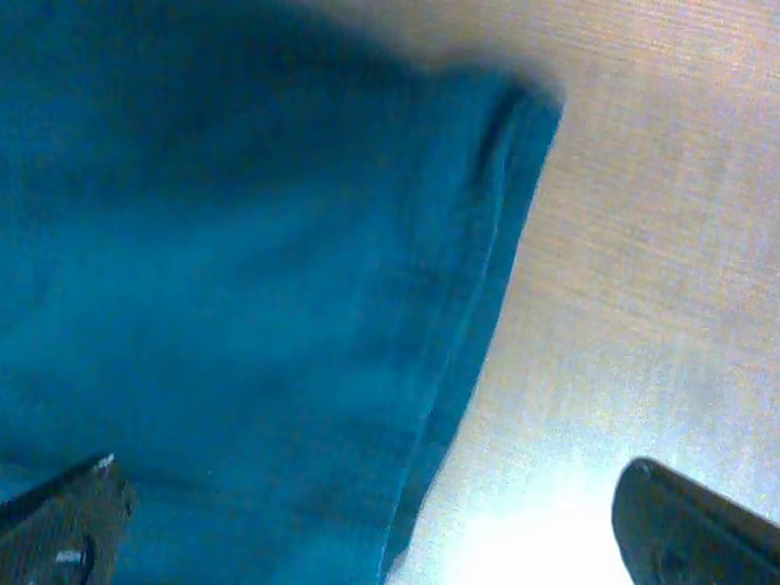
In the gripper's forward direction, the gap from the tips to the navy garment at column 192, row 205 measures 15.8 centimetres.
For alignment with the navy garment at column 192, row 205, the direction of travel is left.
